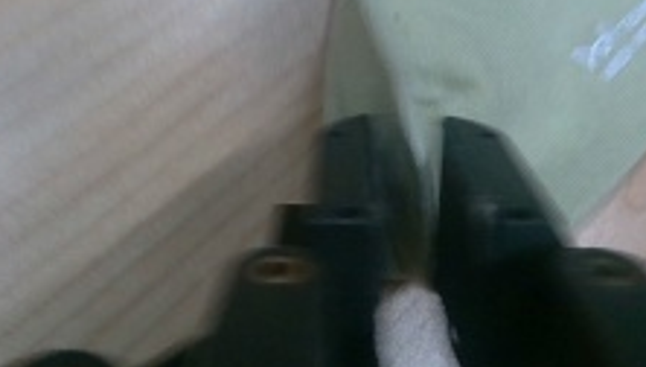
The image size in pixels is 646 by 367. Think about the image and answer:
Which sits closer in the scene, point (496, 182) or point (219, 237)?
point (496, 182)

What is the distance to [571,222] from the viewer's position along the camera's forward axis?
4.44 inches

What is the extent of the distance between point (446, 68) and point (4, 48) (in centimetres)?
7.8

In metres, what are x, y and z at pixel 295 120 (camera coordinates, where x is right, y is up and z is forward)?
(-0.005, 0.012, 0.120)

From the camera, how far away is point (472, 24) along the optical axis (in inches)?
4.62

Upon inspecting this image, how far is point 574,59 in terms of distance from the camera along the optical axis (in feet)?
0.406

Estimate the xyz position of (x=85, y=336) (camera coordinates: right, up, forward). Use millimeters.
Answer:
(-38, -24, 104)

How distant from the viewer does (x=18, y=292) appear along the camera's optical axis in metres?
0.103

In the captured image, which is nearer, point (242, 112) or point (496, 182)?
point (496, 182)

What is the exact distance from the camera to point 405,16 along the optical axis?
11.3cm

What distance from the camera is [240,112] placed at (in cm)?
11.8

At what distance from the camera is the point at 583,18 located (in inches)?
5.01

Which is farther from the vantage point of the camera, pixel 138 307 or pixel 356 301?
pixel 138 307

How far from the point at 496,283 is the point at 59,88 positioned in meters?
0.081

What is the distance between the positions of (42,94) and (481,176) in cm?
7.6

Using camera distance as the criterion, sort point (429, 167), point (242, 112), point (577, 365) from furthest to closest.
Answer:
point (242, 112), point (429, 167), point (577, 365)

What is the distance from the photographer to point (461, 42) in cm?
11.5

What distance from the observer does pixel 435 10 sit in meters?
0.116

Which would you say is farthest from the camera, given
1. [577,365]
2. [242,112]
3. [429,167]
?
[242,112]

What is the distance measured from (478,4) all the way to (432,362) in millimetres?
68

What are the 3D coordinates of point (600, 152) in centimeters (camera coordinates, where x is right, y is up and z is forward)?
(5.4, 0.6, 12.1)

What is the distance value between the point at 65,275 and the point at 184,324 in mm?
21
